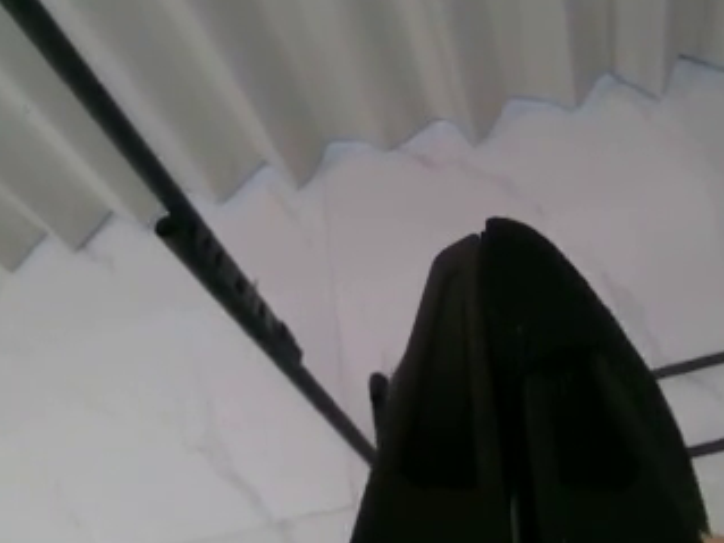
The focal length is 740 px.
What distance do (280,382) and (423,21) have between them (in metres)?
0.735

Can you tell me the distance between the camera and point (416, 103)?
5.248ft

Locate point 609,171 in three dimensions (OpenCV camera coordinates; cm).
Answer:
(49.8, -19.9, 144.7)

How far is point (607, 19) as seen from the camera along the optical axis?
4.753 ft

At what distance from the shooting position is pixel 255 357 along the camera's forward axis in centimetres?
143.8

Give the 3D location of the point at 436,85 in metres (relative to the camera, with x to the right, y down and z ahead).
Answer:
(0.160, -0.390, 1.551)

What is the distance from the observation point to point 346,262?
1507 millimetres

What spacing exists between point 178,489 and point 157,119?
2.328 ft

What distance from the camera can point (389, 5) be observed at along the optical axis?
54.98 inches

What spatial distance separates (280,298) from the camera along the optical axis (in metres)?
1.500

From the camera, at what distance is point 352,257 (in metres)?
1.509

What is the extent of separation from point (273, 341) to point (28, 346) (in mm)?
1020

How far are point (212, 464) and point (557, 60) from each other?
102.9 cm

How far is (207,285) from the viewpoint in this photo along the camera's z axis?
67.1cm

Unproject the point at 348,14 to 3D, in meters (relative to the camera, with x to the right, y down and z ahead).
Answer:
(-0.023, -0.470, 1.364)

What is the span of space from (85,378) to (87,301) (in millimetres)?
191

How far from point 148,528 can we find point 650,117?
1.250 metres

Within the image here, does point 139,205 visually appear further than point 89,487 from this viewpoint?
Yes

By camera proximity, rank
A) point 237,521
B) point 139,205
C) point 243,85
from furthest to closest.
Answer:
point 139,205
point 243,85
point 237,521

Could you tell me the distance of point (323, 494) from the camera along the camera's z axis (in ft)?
4.101

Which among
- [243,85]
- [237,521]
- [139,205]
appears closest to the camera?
[237,521]

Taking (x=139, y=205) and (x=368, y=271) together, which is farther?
(x=139, y=205)

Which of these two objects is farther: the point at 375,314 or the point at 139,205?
the point at 139,205
